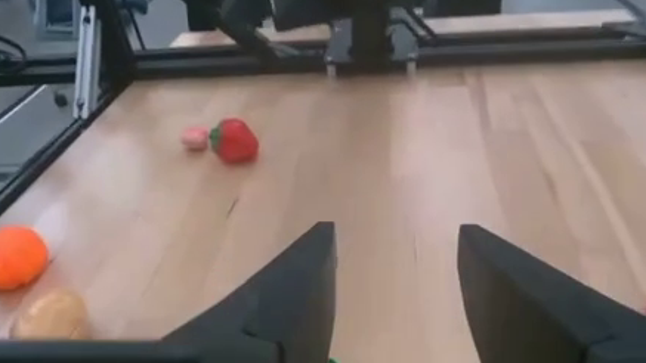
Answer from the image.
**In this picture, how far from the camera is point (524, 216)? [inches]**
15.7in

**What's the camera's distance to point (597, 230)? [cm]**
37.3cm

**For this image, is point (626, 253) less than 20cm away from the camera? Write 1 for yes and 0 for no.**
0

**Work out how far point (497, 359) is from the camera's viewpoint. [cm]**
8.4cm

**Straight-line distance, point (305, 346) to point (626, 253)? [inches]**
14.5in

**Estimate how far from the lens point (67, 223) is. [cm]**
46.1cm

